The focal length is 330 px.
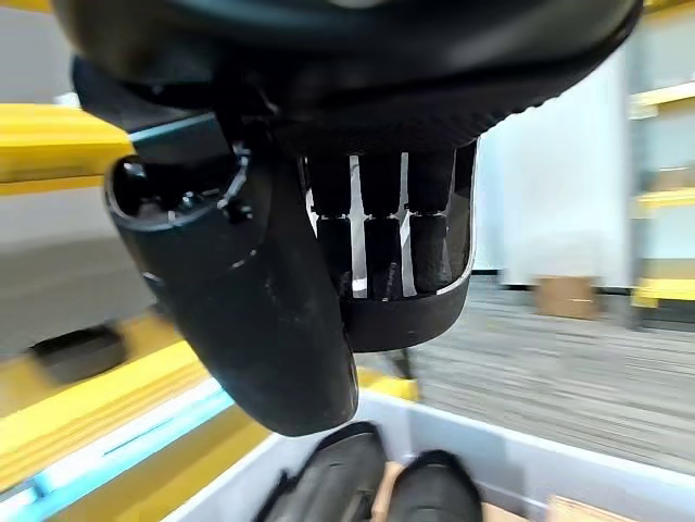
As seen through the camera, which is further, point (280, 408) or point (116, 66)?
point (280, 408)

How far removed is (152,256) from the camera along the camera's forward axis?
61 millimetres

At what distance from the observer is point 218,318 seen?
0.07m

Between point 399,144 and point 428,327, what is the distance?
6.1 centimetres

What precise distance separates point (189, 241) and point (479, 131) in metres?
0.06

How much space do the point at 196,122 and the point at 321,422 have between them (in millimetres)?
79

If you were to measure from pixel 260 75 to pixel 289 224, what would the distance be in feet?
0.08

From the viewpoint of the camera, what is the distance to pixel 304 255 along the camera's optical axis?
0.226 ft

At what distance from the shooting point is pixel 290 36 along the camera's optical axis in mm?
43

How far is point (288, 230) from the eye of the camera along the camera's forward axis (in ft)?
0.21

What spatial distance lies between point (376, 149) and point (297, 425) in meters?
0.07

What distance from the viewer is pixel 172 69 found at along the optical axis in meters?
0.05

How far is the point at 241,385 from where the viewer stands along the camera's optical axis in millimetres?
79

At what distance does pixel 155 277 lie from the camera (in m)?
0.06

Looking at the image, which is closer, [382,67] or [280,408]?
[382,67]

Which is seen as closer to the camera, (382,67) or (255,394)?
(382,67)

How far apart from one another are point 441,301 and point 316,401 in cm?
4.6

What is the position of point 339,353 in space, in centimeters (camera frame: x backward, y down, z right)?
(-8.4, 2.1, -0.2)

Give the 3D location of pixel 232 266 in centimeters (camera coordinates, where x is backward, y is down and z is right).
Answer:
(-6.3, -0.1, -2.1)

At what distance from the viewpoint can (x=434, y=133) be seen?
61 mm

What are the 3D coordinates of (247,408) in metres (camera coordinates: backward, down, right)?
(-0.083, 0.034, -0.025)
